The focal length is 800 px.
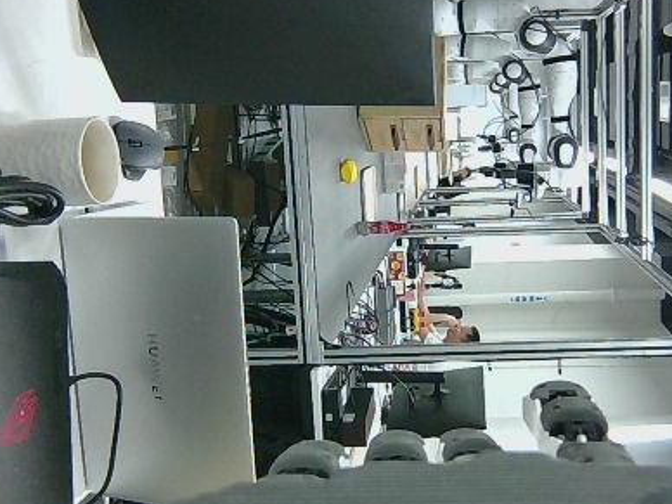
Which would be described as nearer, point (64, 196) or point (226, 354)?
point (64, 196)

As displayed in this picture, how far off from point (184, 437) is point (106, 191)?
0.282 metres

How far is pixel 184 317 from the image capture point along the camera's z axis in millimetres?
847

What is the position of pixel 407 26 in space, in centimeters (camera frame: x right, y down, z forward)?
(6.6, -20.6, 73.3)

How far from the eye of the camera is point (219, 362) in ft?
2.798

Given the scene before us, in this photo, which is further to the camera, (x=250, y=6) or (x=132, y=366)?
(x=132, y=366)

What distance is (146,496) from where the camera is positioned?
909 millimetres

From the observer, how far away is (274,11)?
0.741 m

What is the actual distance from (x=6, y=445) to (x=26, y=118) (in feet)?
0.986

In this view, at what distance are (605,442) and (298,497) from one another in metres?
0.062

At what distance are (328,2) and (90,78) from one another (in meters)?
0.300

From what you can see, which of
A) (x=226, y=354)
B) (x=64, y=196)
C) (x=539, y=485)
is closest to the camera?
(x=539, y=485)

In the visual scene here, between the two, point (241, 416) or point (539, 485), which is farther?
point (241, 416)

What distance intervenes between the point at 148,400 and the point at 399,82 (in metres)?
0.427

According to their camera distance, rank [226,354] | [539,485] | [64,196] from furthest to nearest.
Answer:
[226,354] → [64,196] → [539,485]

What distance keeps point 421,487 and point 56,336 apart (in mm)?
735

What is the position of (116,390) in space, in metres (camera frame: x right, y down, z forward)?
(-0.228, 0.145, 0.868)

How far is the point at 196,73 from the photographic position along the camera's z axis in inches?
32.55

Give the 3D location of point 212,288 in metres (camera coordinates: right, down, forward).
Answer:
(-0.124, 0.037, 0.832)

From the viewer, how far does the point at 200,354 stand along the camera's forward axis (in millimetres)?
855

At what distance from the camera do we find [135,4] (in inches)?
30.24

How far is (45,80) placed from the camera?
2.670 ft

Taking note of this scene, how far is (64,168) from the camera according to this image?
72.8 cm
